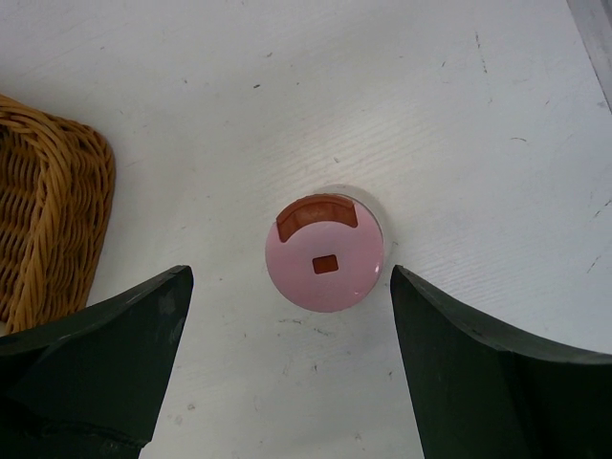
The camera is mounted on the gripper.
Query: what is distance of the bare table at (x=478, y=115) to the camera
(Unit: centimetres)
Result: 23.0 centimetres.
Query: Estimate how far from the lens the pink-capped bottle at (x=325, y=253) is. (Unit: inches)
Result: 5.6 inches.
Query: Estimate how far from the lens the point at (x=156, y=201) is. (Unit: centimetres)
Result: 26.9 centimetres.
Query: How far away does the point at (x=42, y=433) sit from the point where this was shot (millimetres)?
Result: 69 millimetres.
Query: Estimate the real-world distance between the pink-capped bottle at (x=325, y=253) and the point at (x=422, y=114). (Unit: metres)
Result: 0.141 metres.
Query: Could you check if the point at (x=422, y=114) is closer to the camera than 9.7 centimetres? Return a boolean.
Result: False
